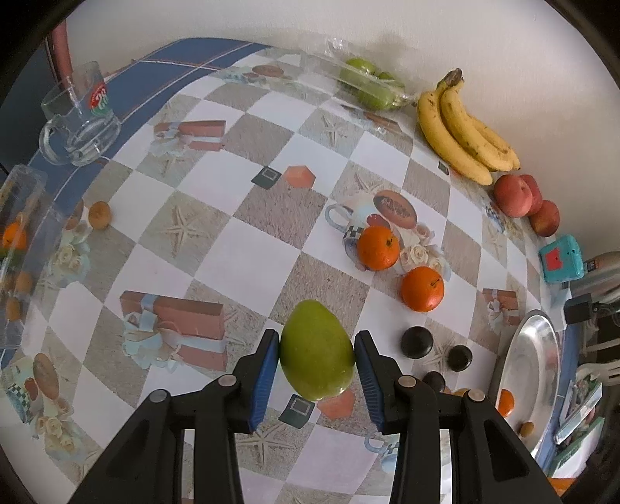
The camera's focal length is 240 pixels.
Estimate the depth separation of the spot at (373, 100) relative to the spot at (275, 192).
about 6.0 cm
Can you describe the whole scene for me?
A gripper with two dark fingers is at a green fruit above a table covered with a checked tablecloth printed with starfish, gift boxes and cups. Other fruit is spread around the table, including bananas, orange citrus fruit and small dark round ones. There are also clear plastic containers, a glass mug and a shiny metal dish near the edges.
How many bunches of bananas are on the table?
There is one bunch of bananas.
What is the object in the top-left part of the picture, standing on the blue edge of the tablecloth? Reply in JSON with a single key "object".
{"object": "clear glass mug"}
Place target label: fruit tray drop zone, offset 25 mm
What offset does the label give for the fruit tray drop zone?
25 mm
